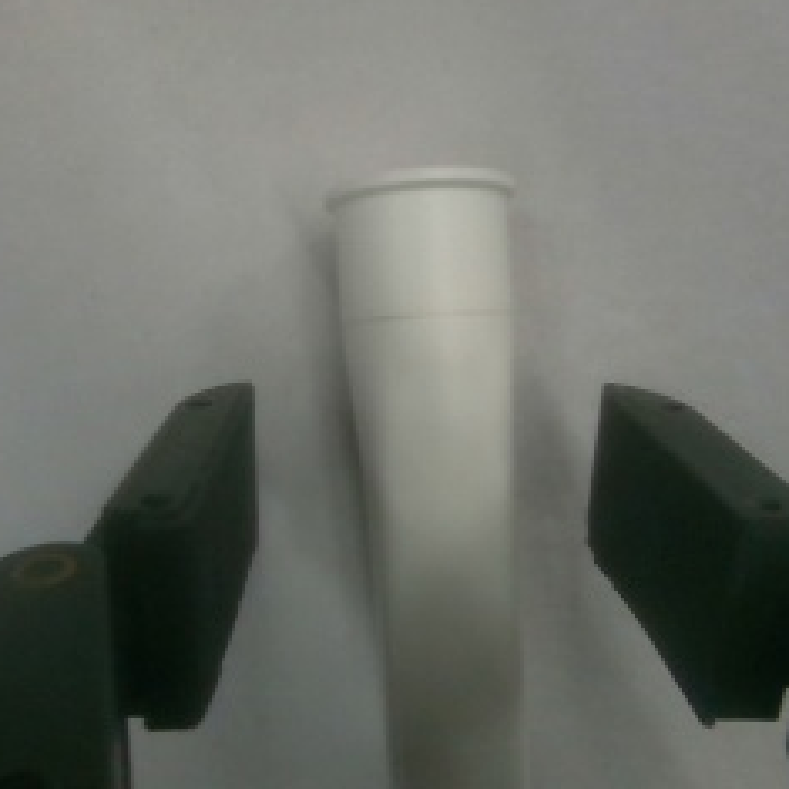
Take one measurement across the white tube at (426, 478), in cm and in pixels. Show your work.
Physical span ≈ 1.8 cm
Opposite edges: (363, 480), (511, 477)
Apparent span = √((511 − 363)² + (480 − 477)²) = 148 px
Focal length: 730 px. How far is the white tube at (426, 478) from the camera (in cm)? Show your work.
Depth = focal length × physical span / apparent span = 730 × 1.8 / 148 = 8.9 cm
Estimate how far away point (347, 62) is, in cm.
12.2
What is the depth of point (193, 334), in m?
0.123
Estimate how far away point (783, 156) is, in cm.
12.4
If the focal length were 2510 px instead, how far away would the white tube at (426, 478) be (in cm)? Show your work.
Depth = focal length × physical span / apparent span = 2510 × 1.8 / 148 = 30.5 cm
